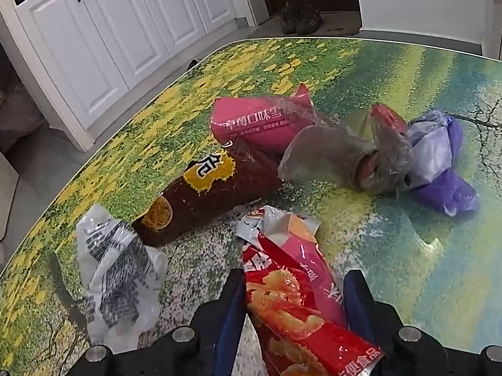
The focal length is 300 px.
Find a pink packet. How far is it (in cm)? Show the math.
Location: (252, 123)
Opposite edges: (212, 134), (324, 115)
Span in the image = sqrt((324 - 212)^2 + (134 - 115)^2) = 114 px
Real span ≈ 7.4 cm
Depth = focal length * real span / span in the image = 300 * 7.4 / 114 = 19.5 cm
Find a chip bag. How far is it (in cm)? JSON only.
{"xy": [301, 321], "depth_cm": 8.6}
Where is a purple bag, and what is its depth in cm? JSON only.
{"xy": [442, 165], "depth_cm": 13.5}
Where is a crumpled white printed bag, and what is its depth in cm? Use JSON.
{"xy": [118, 277], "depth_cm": 11.1}
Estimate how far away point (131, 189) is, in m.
0.224
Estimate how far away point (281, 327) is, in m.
0.086
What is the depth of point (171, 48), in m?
1.605
